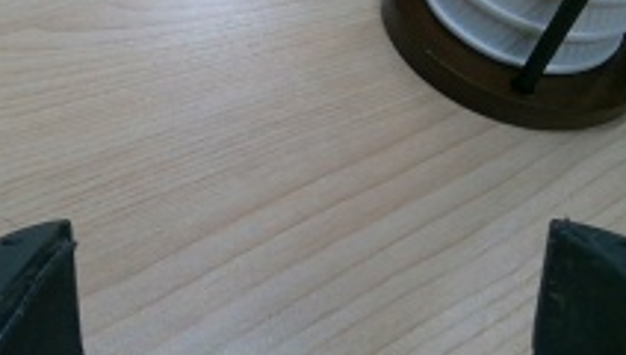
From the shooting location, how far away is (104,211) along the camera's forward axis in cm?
18.0

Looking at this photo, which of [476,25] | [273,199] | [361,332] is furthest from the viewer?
[476,25]

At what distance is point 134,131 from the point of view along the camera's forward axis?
7.91 inches

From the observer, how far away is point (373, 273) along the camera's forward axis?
188 millimetres

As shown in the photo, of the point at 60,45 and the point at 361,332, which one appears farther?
the point at 60,45

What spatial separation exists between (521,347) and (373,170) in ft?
0.228

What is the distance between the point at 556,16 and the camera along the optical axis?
0.212 meters

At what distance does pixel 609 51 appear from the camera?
248mm

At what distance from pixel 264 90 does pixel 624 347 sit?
6.27 inches

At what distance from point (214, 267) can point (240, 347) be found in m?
0.025

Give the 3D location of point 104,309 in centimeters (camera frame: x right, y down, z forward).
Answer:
(-5.5, 3.5, 16.2)

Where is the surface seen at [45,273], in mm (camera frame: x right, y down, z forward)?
(-36, 13, 81)

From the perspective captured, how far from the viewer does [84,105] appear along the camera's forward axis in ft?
0.667

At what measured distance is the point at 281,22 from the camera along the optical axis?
0.248 meters

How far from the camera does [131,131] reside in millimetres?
201

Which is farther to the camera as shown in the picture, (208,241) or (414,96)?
(414,96)

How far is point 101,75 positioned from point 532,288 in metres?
0.153

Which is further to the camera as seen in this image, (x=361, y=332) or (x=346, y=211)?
(x=346, y=211)

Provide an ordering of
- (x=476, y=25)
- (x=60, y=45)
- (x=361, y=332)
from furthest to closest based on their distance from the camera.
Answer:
(x=476, y=25) → (x=60, y=45) → (x=361, y=332)

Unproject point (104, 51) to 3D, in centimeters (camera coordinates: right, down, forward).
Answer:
(-7.3, -4.4, 21.9)

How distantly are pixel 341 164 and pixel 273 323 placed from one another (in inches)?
2.44

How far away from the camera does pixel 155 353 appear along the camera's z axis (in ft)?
0.519

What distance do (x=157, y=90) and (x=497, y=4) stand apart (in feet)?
0.386
